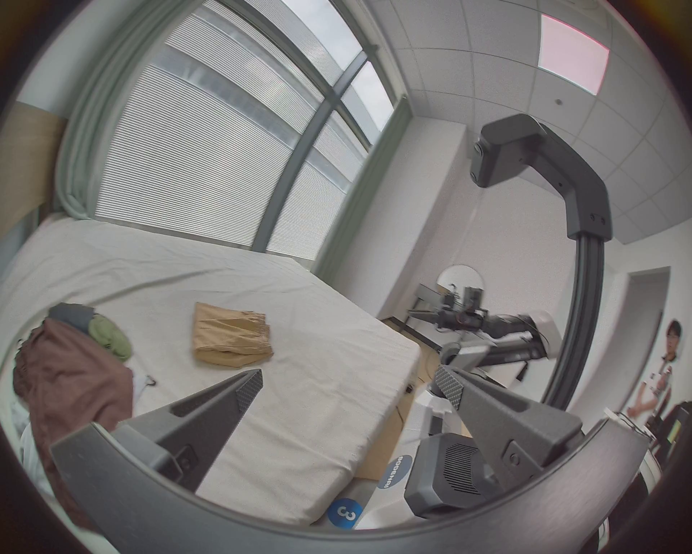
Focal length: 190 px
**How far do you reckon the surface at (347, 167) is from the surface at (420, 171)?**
0.96 m

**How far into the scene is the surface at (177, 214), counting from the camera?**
0.97 m

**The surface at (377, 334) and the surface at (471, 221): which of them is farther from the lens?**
the surface at (471, 221)

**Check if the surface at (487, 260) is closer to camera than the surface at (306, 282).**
no

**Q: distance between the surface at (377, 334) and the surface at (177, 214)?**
1.56 m

